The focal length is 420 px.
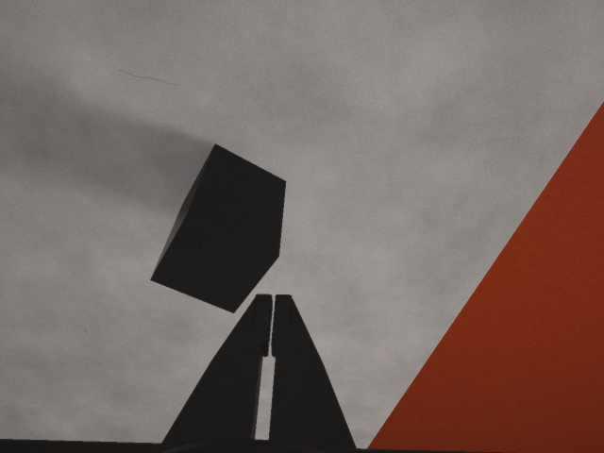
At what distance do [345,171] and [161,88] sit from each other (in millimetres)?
91

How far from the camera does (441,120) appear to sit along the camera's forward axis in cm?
18.7

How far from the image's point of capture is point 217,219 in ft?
0.522

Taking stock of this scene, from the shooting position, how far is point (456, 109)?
0.184 m

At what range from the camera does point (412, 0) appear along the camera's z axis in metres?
0.158

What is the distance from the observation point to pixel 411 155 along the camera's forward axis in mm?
198

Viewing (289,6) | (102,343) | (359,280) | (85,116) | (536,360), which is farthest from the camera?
(536,360)

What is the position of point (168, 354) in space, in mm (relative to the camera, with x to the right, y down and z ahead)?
(-95, 91, 299)

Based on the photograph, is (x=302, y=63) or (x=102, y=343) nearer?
(x=302, y=63)

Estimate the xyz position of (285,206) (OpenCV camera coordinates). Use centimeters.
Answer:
(-0.9, -1.1, 21.7)

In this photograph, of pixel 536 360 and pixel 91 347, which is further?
pixel 536 360

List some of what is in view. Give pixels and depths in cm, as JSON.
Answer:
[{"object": "block", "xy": [224, 232], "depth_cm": 15.7}]

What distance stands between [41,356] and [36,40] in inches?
9.10

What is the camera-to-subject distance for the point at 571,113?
0.603 ft

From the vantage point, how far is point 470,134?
0.625 ft

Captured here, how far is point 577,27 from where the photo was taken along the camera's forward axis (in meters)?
0.162

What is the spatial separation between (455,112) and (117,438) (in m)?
0.390

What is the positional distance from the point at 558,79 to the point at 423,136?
0.189 ft
